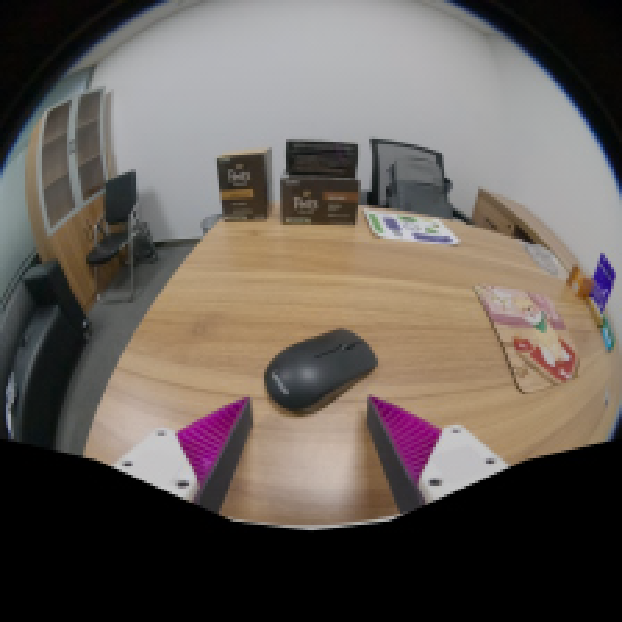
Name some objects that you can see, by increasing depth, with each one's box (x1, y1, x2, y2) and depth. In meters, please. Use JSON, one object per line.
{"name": "black computer mouse", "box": [264, 328, 378, 414], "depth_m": 0.198}
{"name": "brown cardboard box", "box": [217, 147, 272, 222], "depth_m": 0.407}
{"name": "brown cardboard box", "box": [280, 175, 361, 225], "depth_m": 0.420}
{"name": "black mesh office chair", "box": [361, 139, 472, 225], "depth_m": 0.959}

